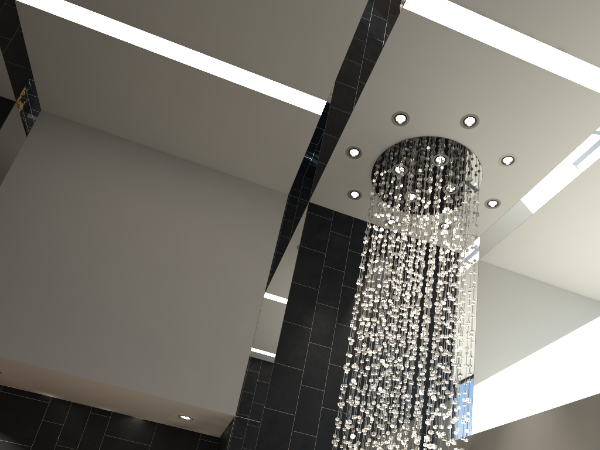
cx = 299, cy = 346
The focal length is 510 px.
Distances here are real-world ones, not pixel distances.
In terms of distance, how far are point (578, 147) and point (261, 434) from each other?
457 cm

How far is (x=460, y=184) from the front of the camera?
5.40 metres

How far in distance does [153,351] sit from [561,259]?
5606 mm

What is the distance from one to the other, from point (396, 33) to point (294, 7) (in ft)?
3.11

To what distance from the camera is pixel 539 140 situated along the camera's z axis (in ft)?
17.5

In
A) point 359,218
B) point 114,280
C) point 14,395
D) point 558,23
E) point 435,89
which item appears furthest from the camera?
point 359,218

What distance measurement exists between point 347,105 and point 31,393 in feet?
16.6

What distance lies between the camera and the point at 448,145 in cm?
561

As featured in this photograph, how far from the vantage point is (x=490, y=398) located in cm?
658

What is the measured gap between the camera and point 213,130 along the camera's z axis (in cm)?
604

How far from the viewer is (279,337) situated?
6056 mm

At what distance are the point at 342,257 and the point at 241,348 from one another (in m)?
1.93

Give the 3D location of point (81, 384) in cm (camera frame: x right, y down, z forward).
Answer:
(-238, 41, 551)

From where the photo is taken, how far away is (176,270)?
5989 millimetres

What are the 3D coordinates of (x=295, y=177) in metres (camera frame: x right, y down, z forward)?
(-0.06, -2.18, 6.51)

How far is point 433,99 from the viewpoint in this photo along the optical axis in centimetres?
514

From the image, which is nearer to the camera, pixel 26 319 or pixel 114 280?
pixel 26 319

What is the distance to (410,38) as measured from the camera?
4.62 meters

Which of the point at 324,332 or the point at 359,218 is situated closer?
the point at 324,332

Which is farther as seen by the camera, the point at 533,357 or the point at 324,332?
the point at 533,357

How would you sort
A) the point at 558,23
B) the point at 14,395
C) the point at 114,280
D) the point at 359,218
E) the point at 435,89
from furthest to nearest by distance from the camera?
the point at 359,218 > the point at 14,395 > the point at 114,280 > the point at 435,89 > the point at 558,23

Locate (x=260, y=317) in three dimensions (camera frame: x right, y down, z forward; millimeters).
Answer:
(-476, -350, 6080)

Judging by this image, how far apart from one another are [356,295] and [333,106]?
204 centimetres
